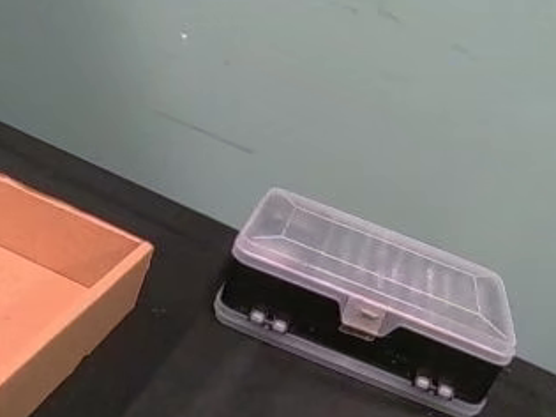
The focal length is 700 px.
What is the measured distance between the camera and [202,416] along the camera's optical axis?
12.16 inches

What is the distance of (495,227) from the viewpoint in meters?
0.687

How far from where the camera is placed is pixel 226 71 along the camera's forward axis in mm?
721

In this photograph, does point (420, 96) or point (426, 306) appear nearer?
point (426, 306)

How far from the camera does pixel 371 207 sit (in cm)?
72.1

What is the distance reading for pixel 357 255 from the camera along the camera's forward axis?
388mm

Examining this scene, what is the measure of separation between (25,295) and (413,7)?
1.495ft

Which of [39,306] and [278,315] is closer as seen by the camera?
[39,306]

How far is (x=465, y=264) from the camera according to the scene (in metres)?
0.425

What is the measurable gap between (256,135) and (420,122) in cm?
16.9

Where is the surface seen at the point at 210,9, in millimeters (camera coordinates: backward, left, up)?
(-705, 68, 199)

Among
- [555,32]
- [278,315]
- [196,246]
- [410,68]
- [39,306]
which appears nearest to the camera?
[39,306]

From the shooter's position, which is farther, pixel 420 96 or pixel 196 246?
pixel 420 96

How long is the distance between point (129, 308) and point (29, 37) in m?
0.531

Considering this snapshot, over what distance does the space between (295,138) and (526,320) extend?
0.299m

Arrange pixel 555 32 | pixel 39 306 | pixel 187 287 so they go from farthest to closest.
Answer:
pixel 555 32 → pixel 187 287 → pixel 39 306

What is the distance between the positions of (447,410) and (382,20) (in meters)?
0.405

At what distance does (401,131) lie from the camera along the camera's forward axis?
0.685m

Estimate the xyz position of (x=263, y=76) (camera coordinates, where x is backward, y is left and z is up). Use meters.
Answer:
(-0.710, 0.015, 0.133)

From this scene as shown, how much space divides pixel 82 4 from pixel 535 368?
57.8 centimetres

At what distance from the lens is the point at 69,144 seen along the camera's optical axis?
0.811m

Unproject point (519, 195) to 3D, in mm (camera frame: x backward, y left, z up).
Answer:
(-670, -229, 12)

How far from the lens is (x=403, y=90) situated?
672 millimetres
